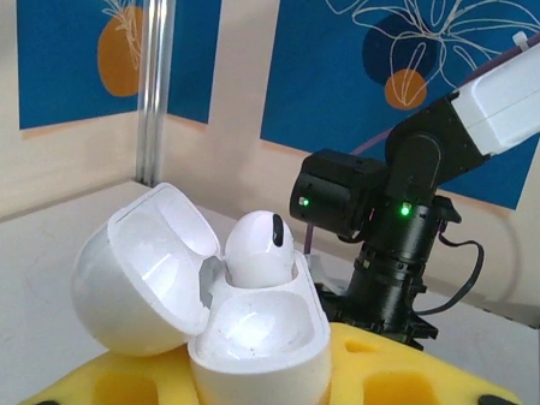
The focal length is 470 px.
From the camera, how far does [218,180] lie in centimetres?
90.3

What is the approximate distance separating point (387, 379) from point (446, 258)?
71.8 centimetres

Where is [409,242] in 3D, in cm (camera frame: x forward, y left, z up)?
(39.1, -11.4, -3.2)

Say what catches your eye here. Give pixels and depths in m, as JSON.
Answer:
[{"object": "white charging case", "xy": [261, 365], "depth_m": 0.063}]

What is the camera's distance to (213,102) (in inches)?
33.94

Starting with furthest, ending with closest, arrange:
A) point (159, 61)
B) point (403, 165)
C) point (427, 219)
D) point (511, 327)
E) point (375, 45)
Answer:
point (159, 61) → point (375, 45) → point (511, 327) → point (427, 219) → point (403, 165)

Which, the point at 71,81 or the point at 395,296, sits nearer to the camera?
the point at 395,296

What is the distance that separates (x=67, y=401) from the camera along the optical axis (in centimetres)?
6.4

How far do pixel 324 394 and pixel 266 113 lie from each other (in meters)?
0.774

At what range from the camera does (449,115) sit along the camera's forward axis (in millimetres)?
347

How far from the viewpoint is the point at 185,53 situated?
0.861m

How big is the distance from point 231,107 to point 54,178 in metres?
0.324

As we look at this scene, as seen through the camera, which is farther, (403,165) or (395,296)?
(395,296)

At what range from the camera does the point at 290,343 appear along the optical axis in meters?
0.068

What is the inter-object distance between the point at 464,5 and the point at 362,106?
0.656 ft

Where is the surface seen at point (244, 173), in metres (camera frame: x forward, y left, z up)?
(0.871, 0.047, 0.054)

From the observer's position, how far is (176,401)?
0.065 metres

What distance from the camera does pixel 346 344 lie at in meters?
0.079
